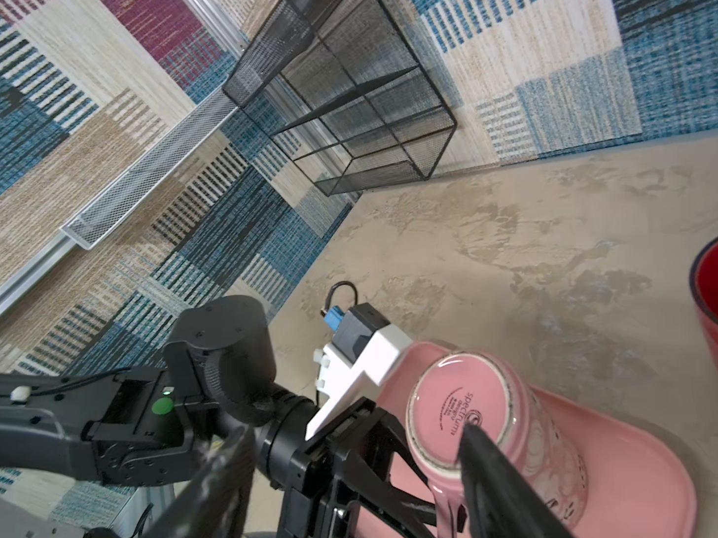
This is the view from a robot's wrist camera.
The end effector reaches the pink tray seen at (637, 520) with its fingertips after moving 18.3 centimeters to the right, 15.3 centimeters down and 5.7 centimeters forward.
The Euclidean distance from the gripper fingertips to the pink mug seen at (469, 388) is 15.0 centimeters.
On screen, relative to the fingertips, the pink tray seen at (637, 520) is lower.
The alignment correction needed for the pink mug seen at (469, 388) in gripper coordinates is 7.6 centimeters to the right and 8.5 centimeters down.
